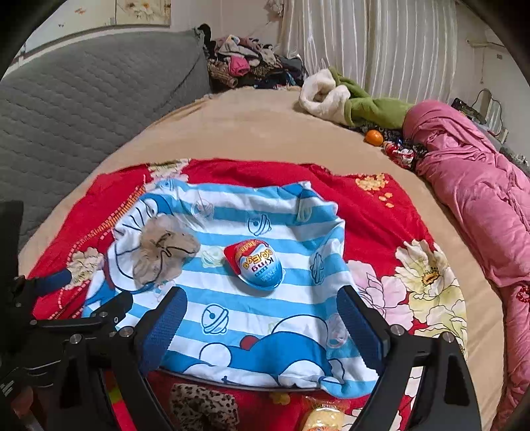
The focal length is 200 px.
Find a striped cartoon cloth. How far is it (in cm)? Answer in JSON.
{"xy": [238, 334], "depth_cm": 20.8}
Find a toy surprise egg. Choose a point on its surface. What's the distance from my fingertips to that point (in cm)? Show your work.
Where the fingertips would meet: pixel (265, 288), depth: about 12.9 cm
Toy surprise egg: pixel (252, 259), depth: about 22.1 cm
Forward = object depth - fingertip depth = 22.1 - 12.9 = 9.2 cm
Right of the fingertips: about -1.3 cm
Down from the fingertips: about -0.6 cm
Straight-line distance = sqrt(forward^2 + right^2 + down^2) = sqrt(9.2^2 + (-1.3)^2 + (-0.6)^2) = 9.3 cm
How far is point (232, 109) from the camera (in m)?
0.808
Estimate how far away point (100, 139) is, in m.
0.538
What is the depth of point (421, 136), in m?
0.434
